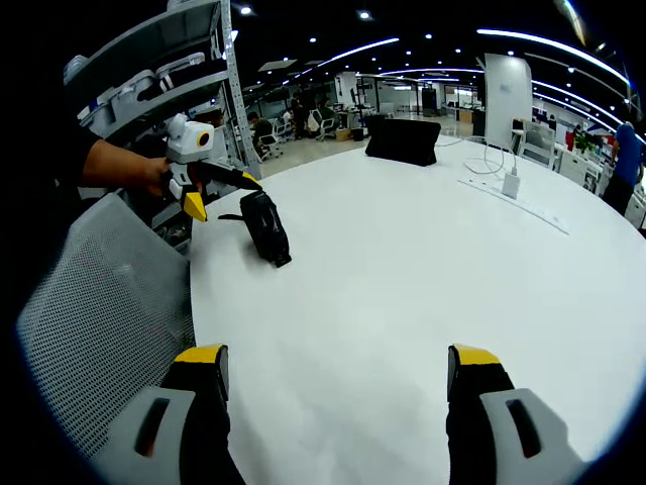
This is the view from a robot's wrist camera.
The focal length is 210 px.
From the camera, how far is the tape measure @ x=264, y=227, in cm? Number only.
27.6
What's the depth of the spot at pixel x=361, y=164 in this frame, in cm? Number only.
58.9
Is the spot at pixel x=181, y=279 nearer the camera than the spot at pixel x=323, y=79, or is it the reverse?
spot at pixel x=181, y=279
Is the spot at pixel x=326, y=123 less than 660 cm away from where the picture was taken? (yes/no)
yes
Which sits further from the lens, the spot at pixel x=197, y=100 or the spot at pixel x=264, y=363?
spot at pixel x=197, y=100
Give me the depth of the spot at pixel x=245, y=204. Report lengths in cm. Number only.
27.5
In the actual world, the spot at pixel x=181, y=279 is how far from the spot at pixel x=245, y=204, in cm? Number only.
17.7
